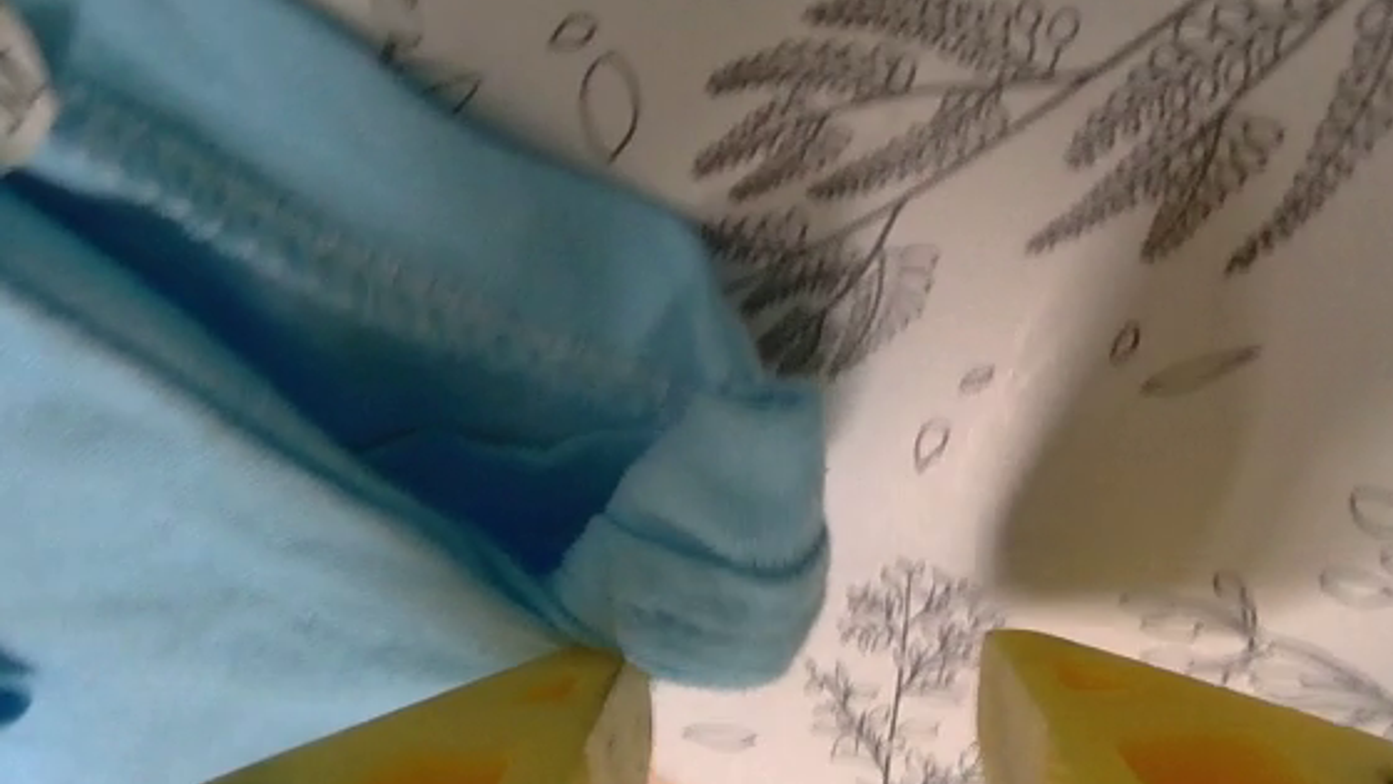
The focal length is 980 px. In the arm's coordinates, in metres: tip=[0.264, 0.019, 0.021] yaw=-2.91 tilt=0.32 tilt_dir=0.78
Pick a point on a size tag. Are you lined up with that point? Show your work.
Size tag: pixel (31, 103)
Going straight down, the gripper lands at: (843, 587)
Gap right in the picture ≈ -0.066 m
Gap up in the picture ≈ 0.052 m
Picture right, in the arm's axes = (cos(yaw), sin(yaw)) = (cos(-2.91), sin(-2.91)) = (-0.973, -0.230)
Picture up, in the arm's axes = (-sin(yaw), cos(yaw)) = (0.230, -0.973)
Move = gap right · picture right + gap up · picture up = -0.066 · (-0.973, -0.230) + 0.052 · (0.230, -0.973) = (0.076, -0.035) m
Target = tip + move = (0.264, 0.019) + (0.076, -0.035) = (0.340, -0.016) m
Distance to move = √(0.076² + (-0.035)²) = 0.084 m
Lined up (within 0.02 m)? 0.084 ≥ 0.02, so no
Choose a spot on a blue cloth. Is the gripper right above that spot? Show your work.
Blue cloth: pixel (374, 394)
Going straight down, the gripper lands at: (843, 587)
Gap right in the picture ≈ -0.042 m
Gap up in the picture ≈ 0.025 m
Picture right, in the arm's axes = (cos(yaw), sin(yaw)) = (cos(-2.91), sin(-2.91)) = (-0.973, -0.230)
Picture up, in the arm's axes = (-sin(yaw), cos(yaw)) = (0.230, -0.973)
Move = gap right · picture right + gap up · picture up = -0.042 · (-0.973, -0.230) + 0.025 · (0.230, -0.973) = (0.047, -0.015) m
Target = tip + move = (0.264, 0.019) + (0.047, -0.015) = (0.311, 0.004) m
Distance to move = √(0.047² + (-0.015)²) = 0.049 m
Lined up (within 0.02 m)? 0.049 ≥ 0.02, so no
